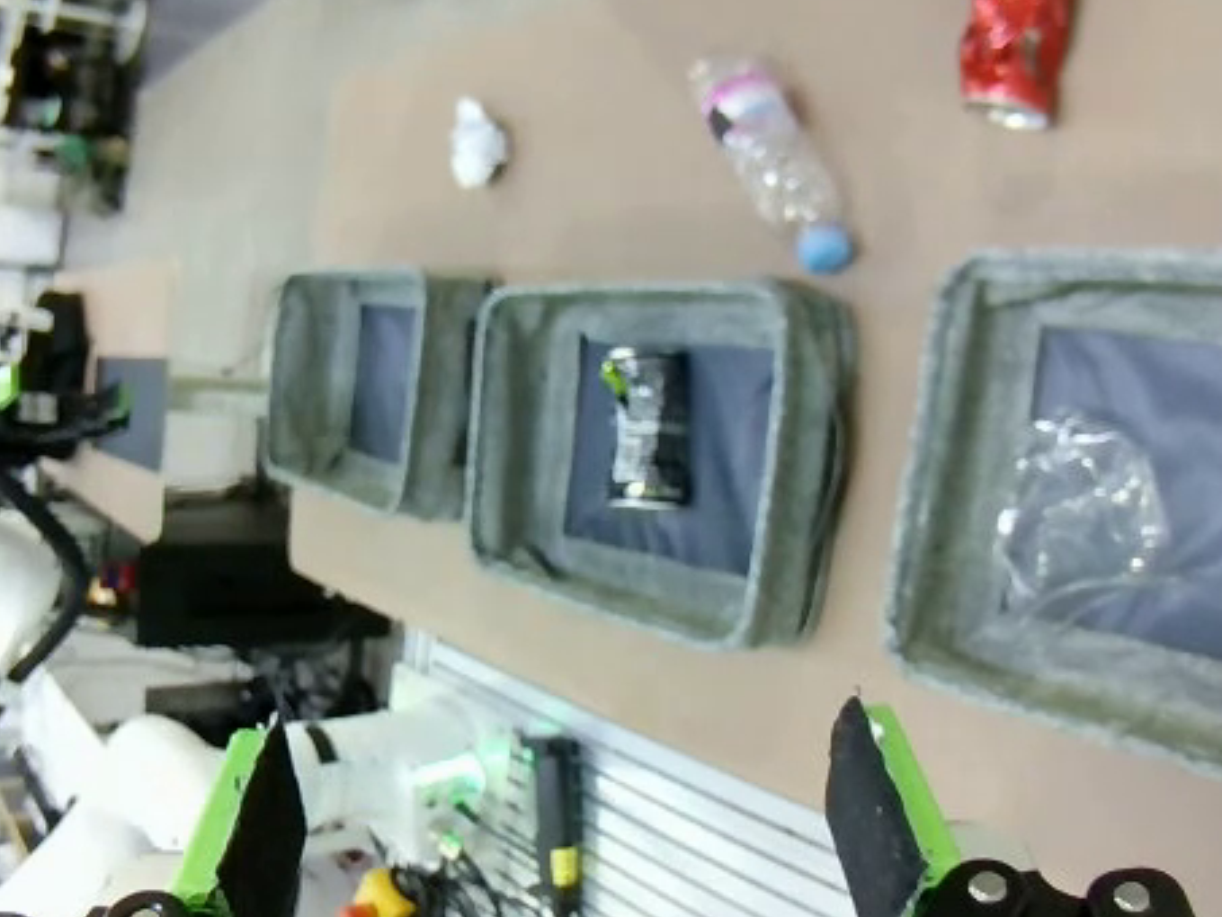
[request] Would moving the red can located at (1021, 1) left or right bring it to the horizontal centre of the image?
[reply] Left
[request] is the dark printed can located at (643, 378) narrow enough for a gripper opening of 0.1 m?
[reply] Yes
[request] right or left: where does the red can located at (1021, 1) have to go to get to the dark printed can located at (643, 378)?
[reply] Left
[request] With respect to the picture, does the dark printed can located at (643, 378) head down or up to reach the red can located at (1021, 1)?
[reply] Up
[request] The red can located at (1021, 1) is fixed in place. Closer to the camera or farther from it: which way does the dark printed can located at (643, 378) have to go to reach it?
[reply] Closer
